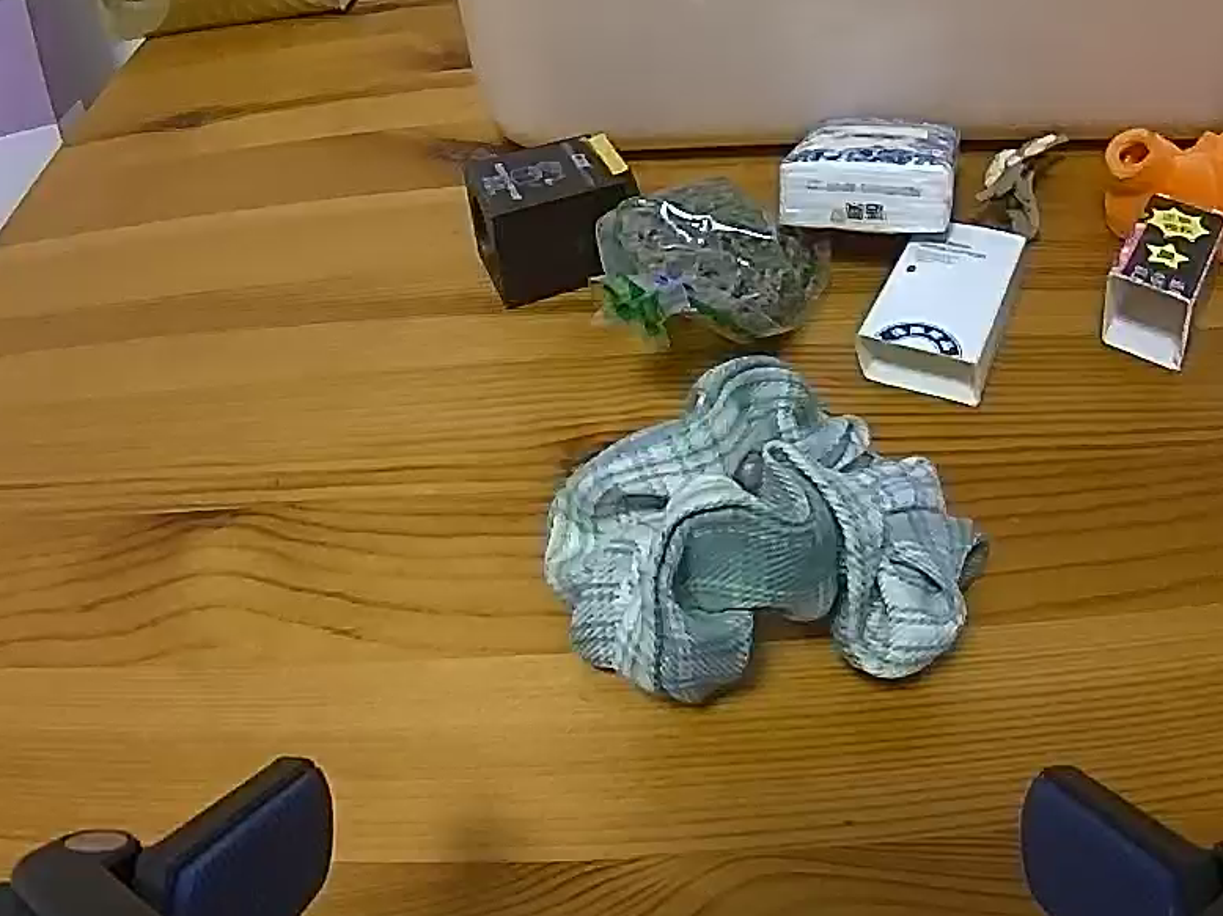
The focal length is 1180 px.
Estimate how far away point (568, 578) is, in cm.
22.8
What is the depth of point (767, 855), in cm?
20.9
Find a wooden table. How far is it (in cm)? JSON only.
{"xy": [367, 447], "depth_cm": 29.5}
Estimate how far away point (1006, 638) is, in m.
0.241
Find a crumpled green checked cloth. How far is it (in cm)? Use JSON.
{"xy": [760, 556], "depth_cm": 21.7}
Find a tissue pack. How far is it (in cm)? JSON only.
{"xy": [870, 175], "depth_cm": 30.9}
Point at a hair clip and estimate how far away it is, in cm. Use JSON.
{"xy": [1019, 175], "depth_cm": 34.5}
